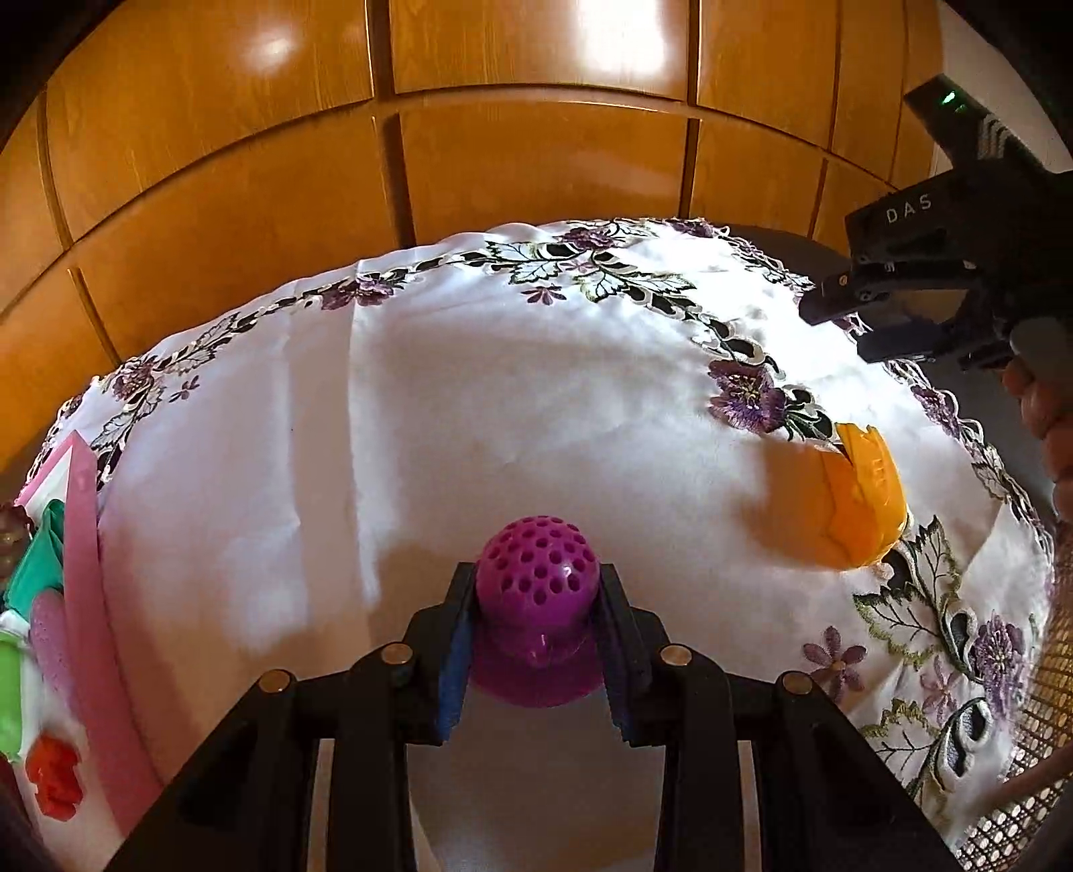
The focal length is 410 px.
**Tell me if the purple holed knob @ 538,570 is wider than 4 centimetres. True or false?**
False.

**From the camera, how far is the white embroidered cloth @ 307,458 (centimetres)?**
16.2 centimetres.

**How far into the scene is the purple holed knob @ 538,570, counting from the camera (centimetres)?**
9.6 centimetres.

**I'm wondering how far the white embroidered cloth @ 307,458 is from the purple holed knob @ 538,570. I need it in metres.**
0.124 metres.

